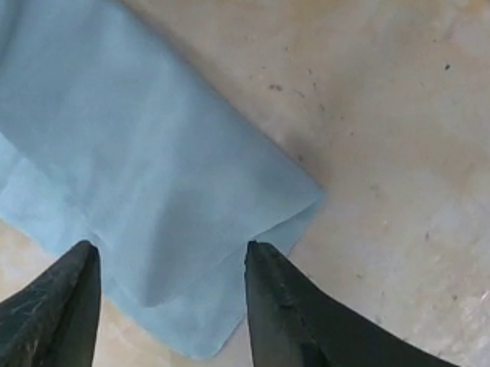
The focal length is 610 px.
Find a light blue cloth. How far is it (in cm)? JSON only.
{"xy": [58, 108], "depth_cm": 19.5}
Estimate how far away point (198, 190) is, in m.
0.187
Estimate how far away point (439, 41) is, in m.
0.172
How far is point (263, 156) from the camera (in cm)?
18.2
